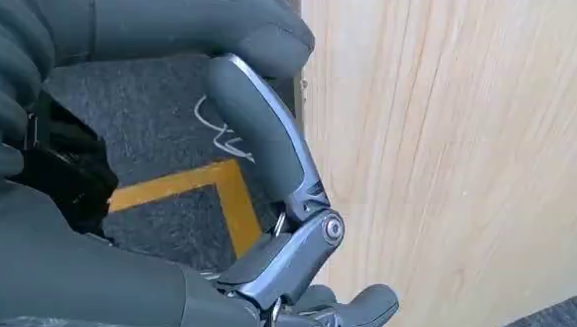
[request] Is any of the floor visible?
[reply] Yes, some dark carpet is.
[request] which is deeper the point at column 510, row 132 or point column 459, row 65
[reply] point at column 510, row 132
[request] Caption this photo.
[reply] Dark grey robot fingers next to a pale wood-grain surface, above a carpet marked with yellow tape.
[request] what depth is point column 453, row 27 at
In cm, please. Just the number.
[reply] 23.6
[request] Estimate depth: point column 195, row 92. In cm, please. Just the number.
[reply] 138.3
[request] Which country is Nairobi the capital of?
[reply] Kenya
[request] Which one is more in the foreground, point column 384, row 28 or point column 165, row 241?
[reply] point column 384, row 28
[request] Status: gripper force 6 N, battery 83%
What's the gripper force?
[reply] 6 N
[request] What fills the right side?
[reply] A pale wood-grain surface
